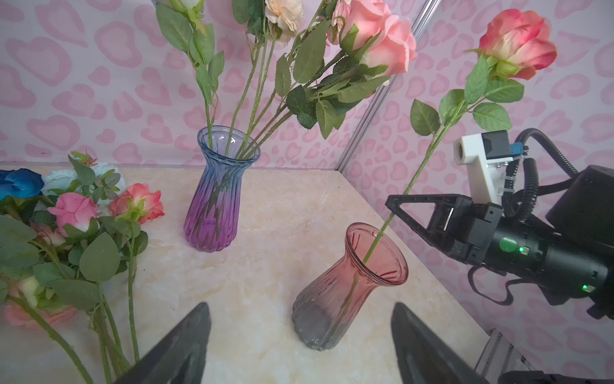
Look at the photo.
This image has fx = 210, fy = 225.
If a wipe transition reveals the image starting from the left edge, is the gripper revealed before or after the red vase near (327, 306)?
Before
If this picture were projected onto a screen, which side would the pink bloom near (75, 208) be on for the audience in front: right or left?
Left
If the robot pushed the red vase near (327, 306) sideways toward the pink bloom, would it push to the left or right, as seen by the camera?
Left
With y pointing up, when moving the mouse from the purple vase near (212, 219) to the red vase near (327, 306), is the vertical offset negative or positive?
Negative
